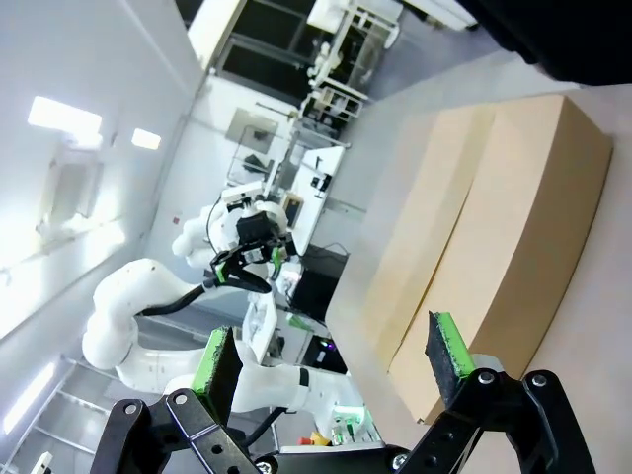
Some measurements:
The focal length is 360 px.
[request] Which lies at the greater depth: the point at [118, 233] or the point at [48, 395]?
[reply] It's the point at [118, 233].
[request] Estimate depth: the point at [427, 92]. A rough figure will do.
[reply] Roughly 2.9 m from the viewpoint.
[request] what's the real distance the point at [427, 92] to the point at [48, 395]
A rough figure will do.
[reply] 4.5 m
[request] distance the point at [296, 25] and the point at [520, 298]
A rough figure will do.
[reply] Looks like 6.3 m.
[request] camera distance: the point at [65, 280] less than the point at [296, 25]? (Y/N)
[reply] Y.
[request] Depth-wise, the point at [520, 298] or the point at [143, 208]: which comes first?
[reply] The point at [520, 298] is nearer.
